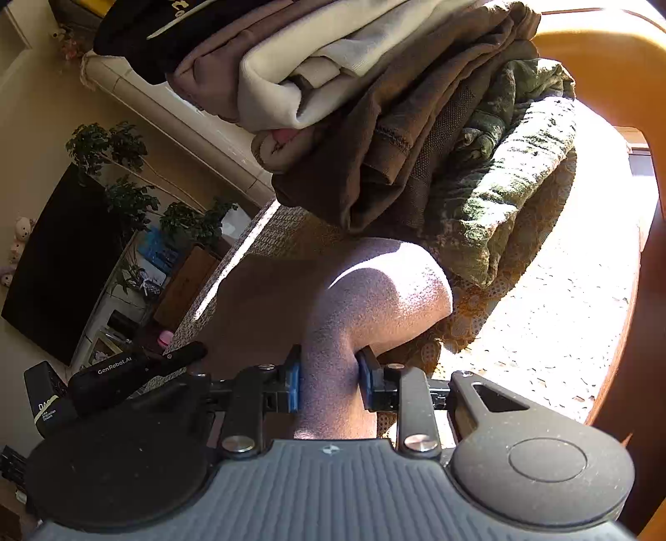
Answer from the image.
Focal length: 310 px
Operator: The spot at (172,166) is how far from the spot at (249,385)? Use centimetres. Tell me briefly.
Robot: A string stretched from the spot at (249,385) to the spot at (172,166) would measure 189.1 cm.
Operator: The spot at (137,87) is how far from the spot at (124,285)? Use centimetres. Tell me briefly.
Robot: A string stretched from the spot at (124,285) to the spot at (137,87) would measure 118.7 cm.
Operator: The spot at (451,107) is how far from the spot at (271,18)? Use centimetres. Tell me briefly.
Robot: A string stretched from the spot at (271,18) to the spot at (451,107) would measure 13.3 cm.
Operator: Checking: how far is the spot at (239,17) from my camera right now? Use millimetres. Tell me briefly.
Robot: The distance between the lens and the spot at (239,17) is 141 mm.
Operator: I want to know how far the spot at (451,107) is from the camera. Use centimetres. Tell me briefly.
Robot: Seen from the camera, the spot at (451,107) lies at a depth of 17.3 cm.
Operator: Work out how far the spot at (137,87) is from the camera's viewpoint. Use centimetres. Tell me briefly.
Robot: The z-distance from the camera to the spot at (137,87) is 119.5 cm.
